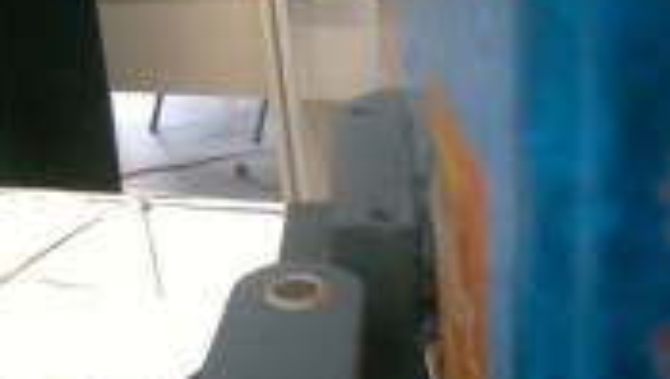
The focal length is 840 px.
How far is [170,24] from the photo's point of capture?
5.867 ft

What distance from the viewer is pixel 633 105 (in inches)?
1.49

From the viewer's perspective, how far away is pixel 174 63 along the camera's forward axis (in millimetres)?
1820

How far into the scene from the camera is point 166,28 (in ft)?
5.888

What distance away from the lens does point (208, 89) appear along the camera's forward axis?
1808 millimetres

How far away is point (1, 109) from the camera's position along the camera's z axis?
59.96 inches

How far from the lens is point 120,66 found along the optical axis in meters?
1.886

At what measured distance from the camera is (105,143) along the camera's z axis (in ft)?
5.568
